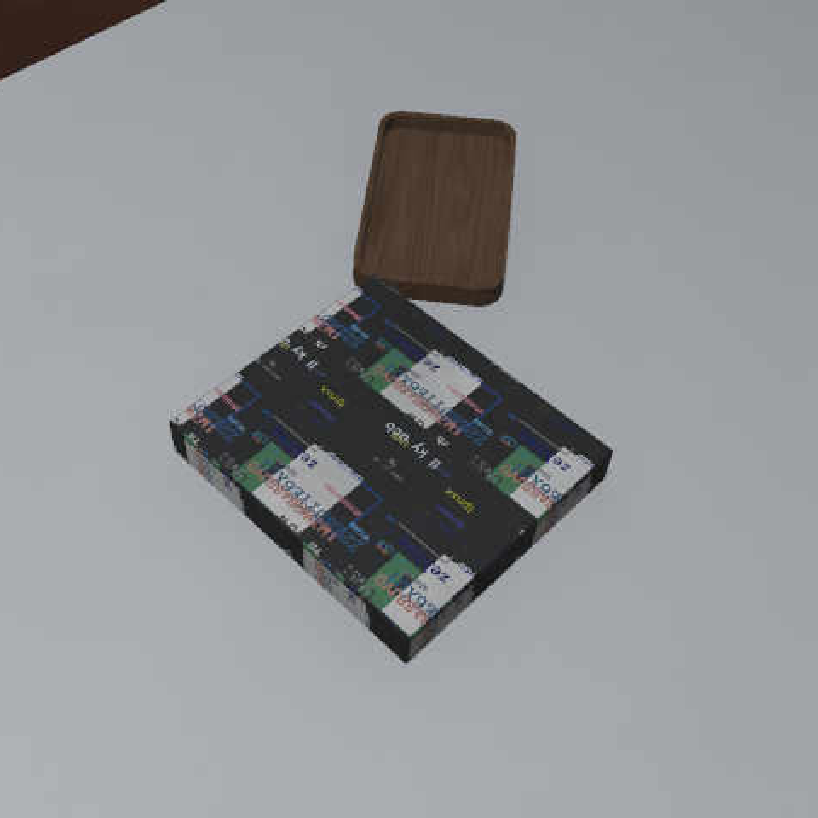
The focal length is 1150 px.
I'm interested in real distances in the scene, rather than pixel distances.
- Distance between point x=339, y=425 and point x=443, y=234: 16.5 centimetres
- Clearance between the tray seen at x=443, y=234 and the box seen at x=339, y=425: 0.8 centimetres
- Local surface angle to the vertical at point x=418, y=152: 90°
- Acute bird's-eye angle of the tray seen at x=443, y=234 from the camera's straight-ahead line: 2°
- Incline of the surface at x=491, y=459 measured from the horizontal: 0°
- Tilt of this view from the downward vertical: 37°
